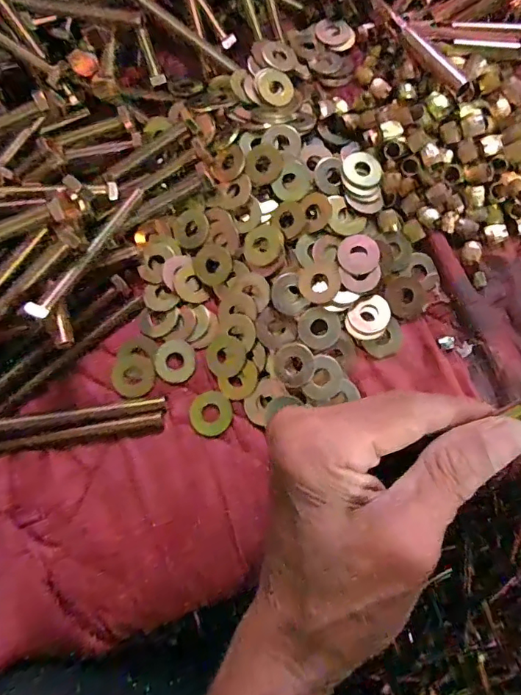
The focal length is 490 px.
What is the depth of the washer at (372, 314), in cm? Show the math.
Endpoints: (346, 316), (391, 316)
True size ≈ 2.7 cm
Apparent size = 391 - 346 = 45 px
Distance = focal length * true size / apparent size = 490 * 2.7 / 45 = 29.4 cm
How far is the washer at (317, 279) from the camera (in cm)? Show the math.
Endpoints: (320, 259), (320, 305)
True size ≈ 2.7 cm
Apparent size = 305 - 259 = 46 px
Distance = focal length * true size / apparent size = 490 * 2.7 / 46 = 28.8 cm
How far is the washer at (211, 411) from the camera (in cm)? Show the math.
Endpoints: (211, 390), (211, 438)
True size ≈ 2.7 cm
Apparent size = 438 - 390 = 48 px
Distance = focal length * true size / apparent size = 490 * 2.7 / 48 = 27.6 cm
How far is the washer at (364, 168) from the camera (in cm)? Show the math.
Endpoints: (342, 171), (382, 171)
True size ≈ 2.5 cm
Apparent size = 382 - 342 = 40 px
Distance = focal length * true size / apparent size = 490 * 2.5 / 40 = 30.6 cm
